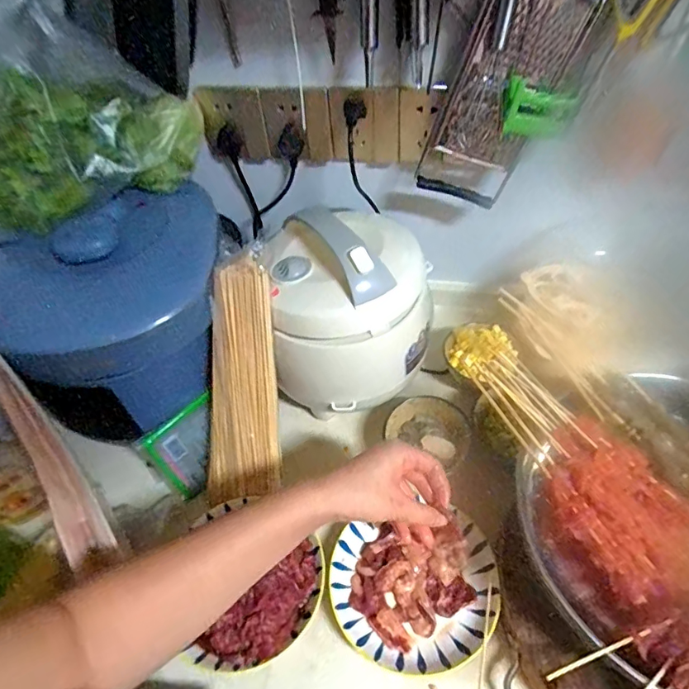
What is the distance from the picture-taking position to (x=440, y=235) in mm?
702

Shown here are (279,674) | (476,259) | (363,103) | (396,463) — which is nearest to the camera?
(396,463)

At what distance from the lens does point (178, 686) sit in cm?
47.4

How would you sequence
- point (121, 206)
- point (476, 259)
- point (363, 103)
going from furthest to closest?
point (476, 259), point (121, 206), point (363, 103)

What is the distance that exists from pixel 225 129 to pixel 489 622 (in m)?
0.629

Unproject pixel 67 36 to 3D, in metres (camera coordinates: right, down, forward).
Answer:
(-0.300, -0.334, 0.525)

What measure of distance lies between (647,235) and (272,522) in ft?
1.891

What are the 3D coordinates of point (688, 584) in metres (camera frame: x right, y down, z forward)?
(0.313, 0.218, 0.425)

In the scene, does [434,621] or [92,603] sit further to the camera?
[434,621]

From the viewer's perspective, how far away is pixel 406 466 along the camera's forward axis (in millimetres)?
436

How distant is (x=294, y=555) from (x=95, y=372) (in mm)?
294

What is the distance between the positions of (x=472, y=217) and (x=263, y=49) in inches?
13.28

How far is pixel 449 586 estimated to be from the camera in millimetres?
513

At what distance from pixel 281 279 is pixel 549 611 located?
0.432 metres

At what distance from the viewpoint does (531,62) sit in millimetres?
481

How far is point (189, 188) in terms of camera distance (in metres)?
0.638

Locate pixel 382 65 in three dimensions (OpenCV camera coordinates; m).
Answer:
(0.041, -0.294, 0.501)

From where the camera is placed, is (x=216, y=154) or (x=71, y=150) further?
(x=216, y=154)

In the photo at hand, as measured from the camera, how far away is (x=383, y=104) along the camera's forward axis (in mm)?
544

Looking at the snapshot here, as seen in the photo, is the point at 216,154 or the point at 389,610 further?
the point at 216,154

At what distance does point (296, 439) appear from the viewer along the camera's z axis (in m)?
0.666

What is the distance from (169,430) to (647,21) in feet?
2.113

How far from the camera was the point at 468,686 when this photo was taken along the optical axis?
1.482 feet
